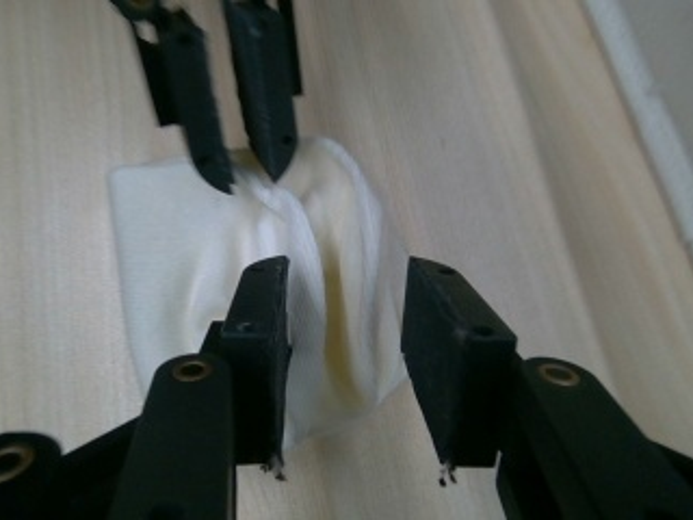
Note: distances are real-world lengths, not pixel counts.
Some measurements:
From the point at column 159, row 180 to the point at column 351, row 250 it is 53 mm.
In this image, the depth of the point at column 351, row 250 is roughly 114 mm.
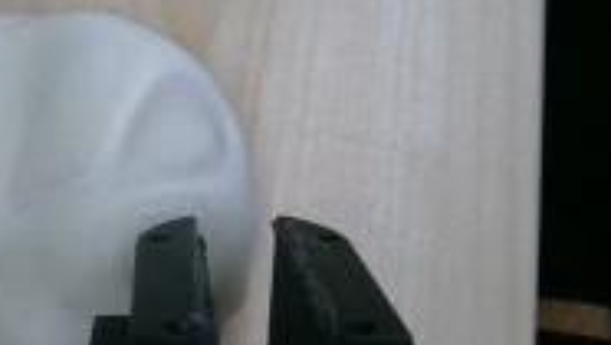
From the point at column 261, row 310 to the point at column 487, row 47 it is 71 mm.
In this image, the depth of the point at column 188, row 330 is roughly 74 mm.
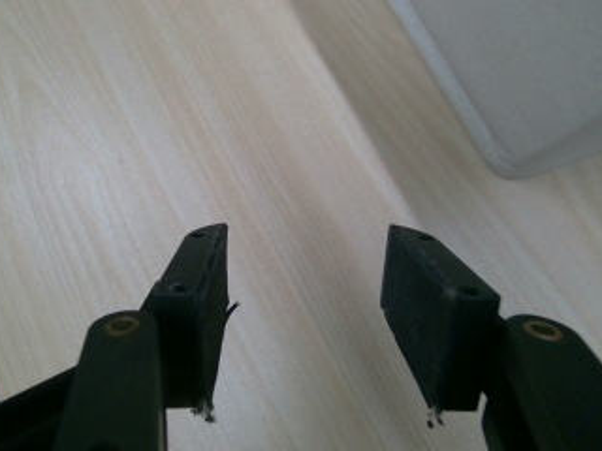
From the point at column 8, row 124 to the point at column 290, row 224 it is 143 mm.
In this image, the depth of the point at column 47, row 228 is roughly 175 mm.
